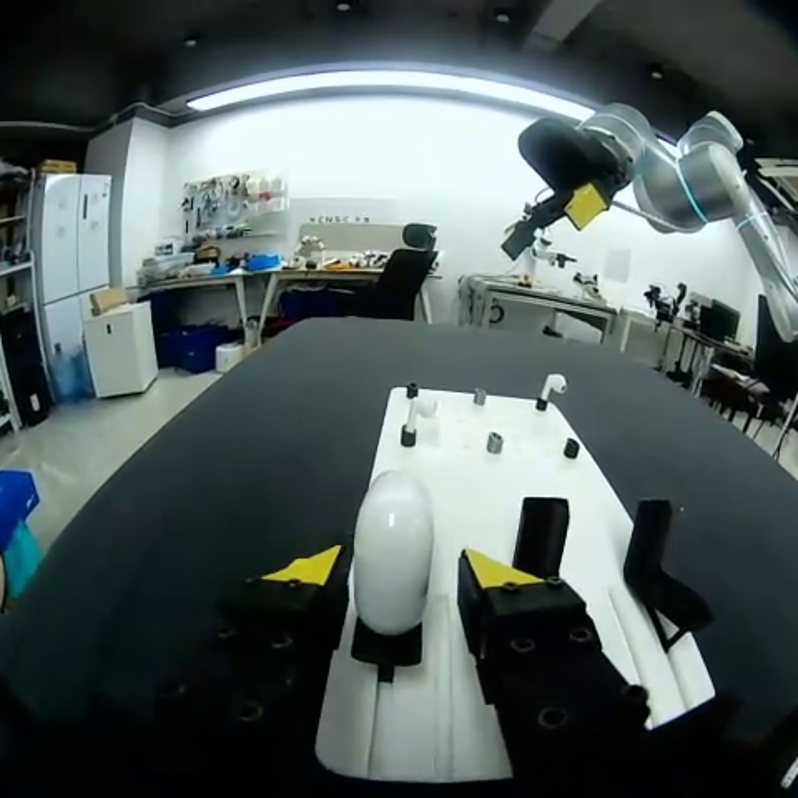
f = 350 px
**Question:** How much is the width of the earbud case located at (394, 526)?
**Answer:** 0.9 in

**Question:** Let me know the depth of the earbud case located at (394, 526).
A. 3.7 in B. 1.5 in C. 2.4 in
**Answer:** A

